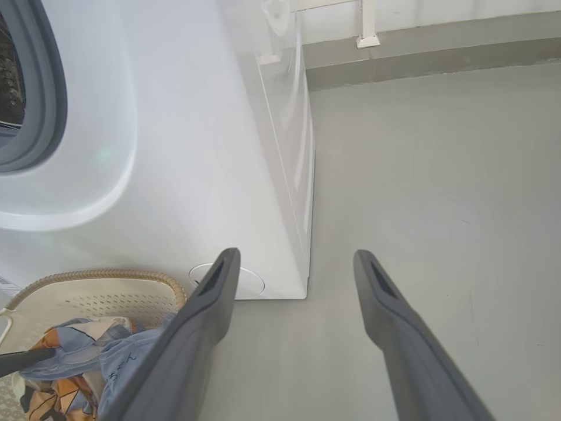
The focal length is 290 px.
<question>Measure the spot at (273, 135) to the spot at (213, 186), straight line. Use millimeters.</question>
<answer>about 71 millimeters</answer>
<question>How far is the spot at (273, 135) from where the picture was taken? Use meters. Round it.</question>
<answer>about 0.26 meters</answer>
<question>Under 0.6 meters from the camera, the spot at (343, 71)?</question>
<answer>no</answer>
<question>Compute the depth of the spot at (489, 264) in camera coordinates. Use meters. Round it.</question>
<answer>about 0.41 meters</answer>
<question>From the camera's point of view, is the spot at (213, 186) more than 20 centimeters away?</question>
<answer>yes</answer>
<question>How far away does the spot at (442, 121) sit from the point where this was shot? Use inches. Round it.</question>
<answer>about 26 inches</answer>
